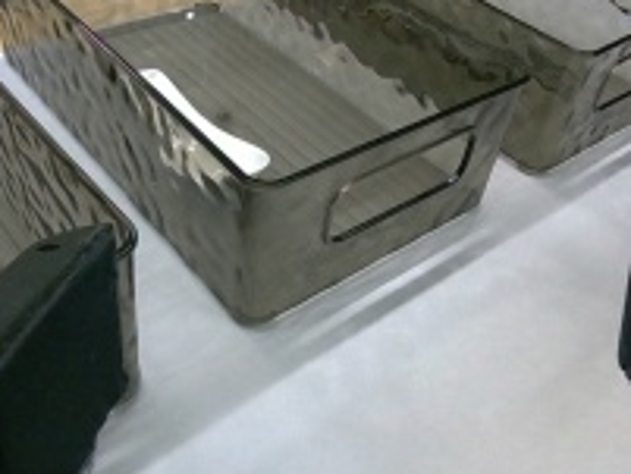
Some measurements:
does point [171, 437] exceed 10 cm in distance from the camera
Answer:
Yes.
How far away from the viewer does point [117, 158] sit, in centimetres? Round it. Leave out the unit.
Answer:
31
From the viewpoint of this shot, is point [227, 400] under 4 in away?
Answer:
No.
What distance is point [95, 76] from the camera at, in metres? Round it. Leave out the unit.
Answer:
0.30
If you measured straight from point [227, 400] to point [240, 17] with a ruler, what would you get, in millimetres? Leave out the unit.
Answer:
295
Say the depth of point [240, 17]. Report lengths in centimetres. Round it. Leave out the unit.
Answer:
46
